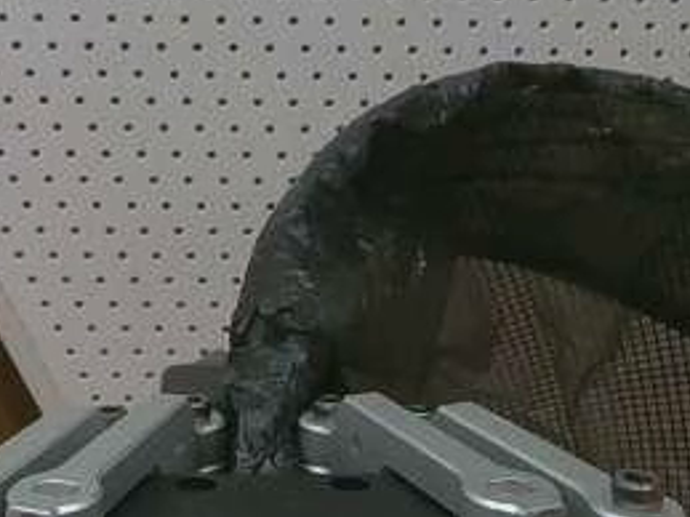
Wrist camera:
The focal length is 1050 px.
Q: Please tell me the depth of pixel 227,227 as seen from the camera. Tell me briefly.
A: Estimated at 56.6 centimeters.
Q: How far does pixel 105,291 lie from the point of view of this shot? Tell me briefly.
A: Roughly 56.8 centimeters.
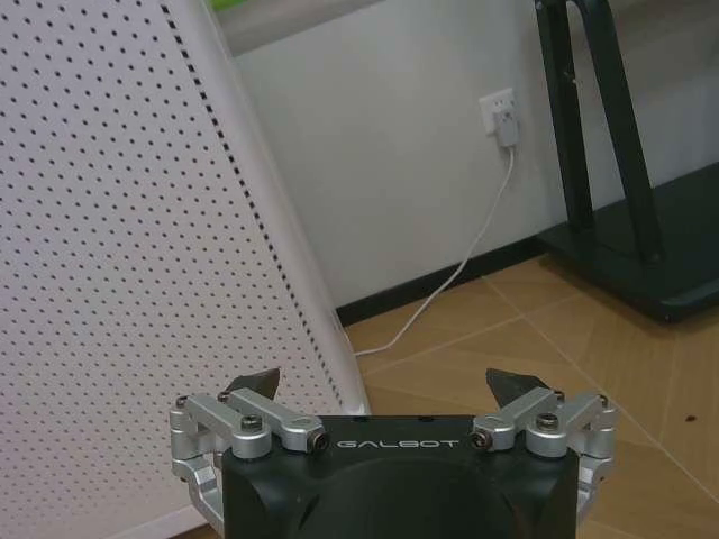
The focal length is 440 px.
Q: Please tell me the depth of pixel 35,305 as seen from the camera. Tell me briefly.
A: Estimated at 51.5 centimeters.
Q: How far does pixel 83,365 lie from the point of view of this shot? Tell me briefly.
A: Roughly 54.9 centimeters.
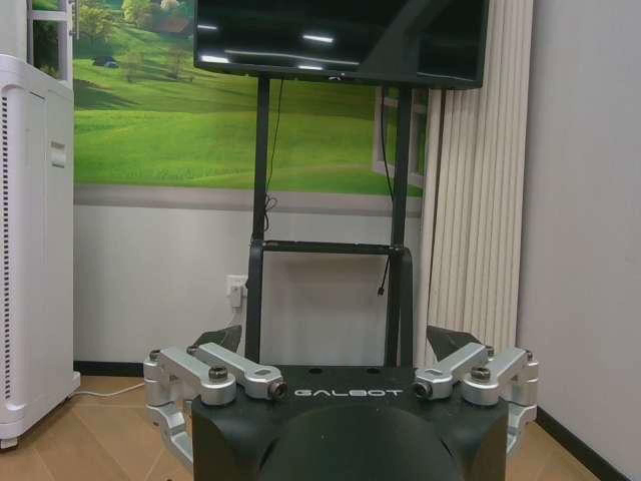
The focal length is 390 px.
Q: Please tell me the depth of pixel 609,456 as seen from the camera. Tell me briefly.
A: Estimated at 109.0 centimeters.
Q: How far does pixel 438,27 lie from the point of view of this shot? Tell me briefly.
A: Roughly 131.0 centimeters.
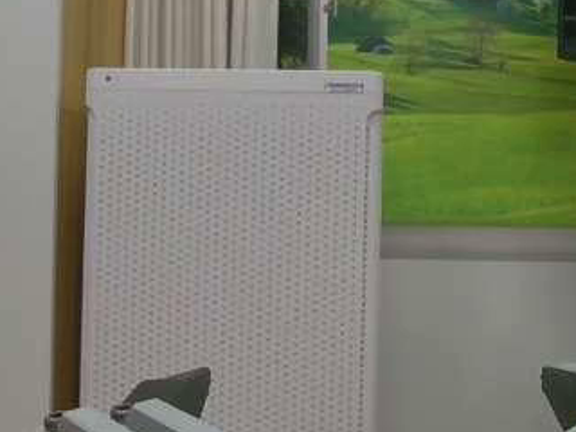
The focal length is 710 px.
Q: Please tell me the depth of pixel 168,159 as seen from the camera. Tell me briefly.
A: Estimated at 133.8 centimeters.
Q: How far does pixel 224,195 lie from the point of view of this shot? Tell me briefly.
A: Roughly 132.5 centimeters.
